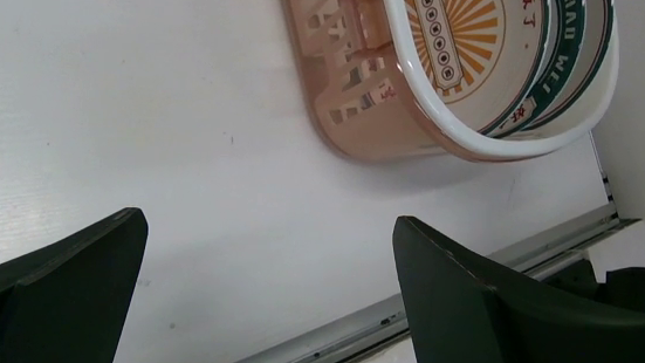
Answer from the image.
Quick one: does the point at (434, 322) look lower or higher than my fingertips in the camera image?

Lower.

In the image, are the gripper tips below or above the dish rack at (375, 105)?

Below.

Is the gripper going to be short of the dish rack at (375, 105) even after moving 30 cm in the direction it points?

No.

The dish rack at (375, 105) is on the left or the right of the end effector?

Right.

